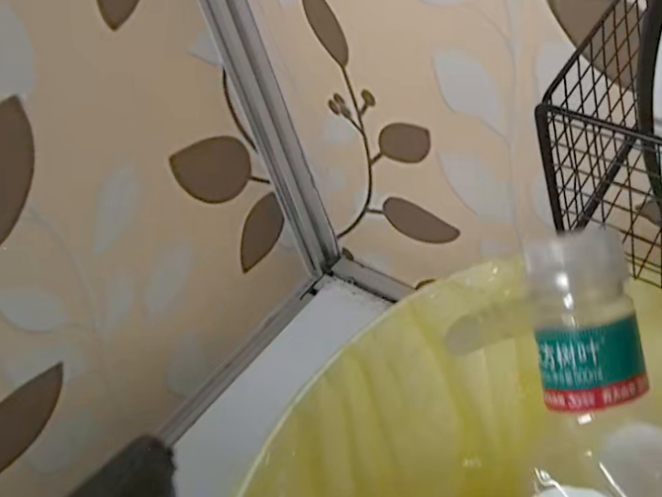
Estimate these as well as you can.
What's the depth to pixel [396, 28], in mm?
539 mm
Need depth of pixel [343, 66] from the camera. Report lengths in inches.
24.6 in
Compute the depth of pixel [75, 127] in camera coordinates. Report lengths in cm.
65.6 cm
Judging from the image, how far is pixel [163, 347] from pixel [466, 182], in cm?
38.7 cm
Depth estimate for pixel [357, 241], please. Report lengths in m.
0.807 m
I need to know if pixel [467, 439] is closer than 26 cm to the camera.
no
